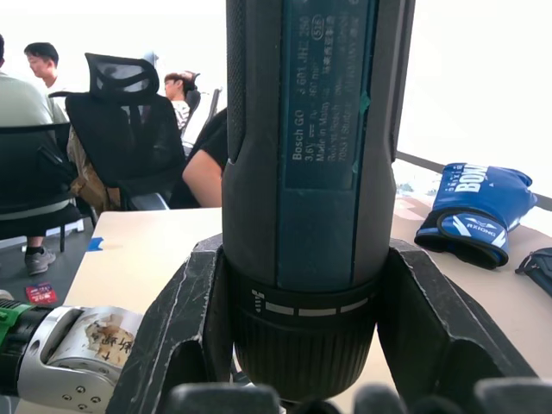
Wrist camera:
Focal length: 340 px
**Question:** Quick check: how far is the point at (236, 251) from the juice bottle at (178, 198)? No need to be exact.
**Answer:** can't see any juice bottle

**Question:** How far does the camera sit from the point at (282, 70)? No need to be exact.
**Answer:** 2 inches

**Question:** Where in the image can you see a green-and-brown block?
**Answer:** green-and-brown block not visible

**Question:** Point to any barrel.
**Answer:** (306, 172)

